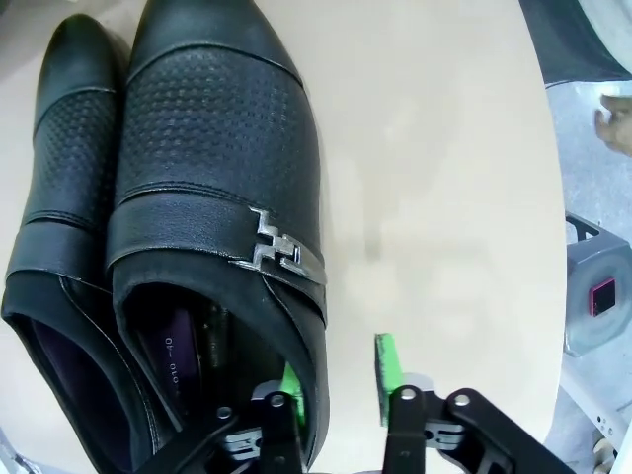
Which one is less deep in the scene, pixel 43,28 or the buckled shoe at 218,148?
The buckled shoe at 218,148

Given pixel 607,177 and pixel 263,164, return the one closer to the camera.
Pixel 263,164

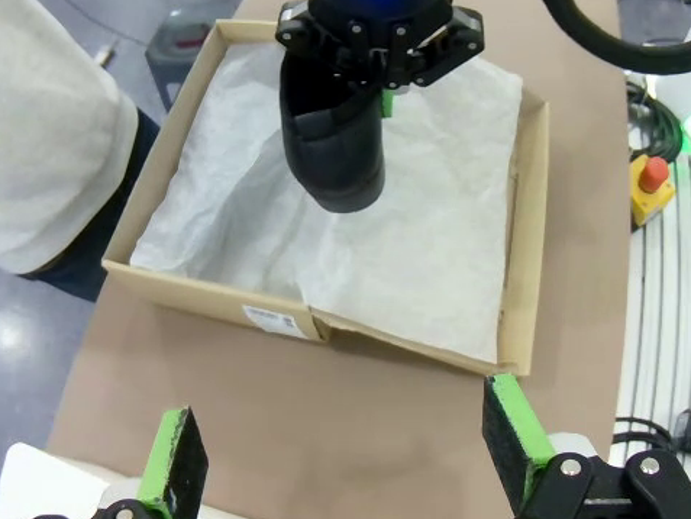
Which one is less deep in the scene, pixel 133,431 or the shoe at 332,154?
The shoe at 332,154

Given pixel 118,337 and pixel 533,58, return the one closer to the camera.
Pixel 118,337

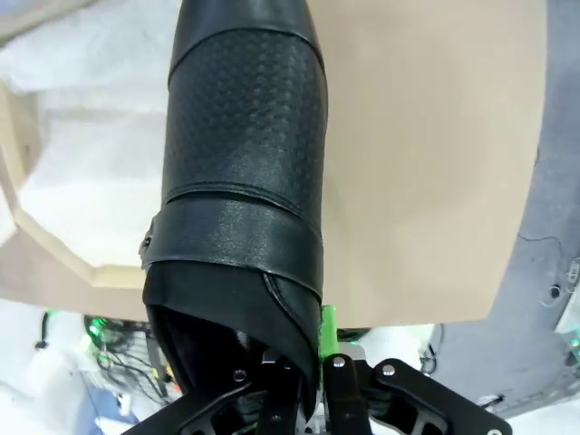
Which one is less deep in the scene, pixel 92,255 or the shoe at 246,163?
The shoe at 246,163

Given pixel 296,127 and pixel 67,60, return the one closer to the camera.
Pixel 296,127

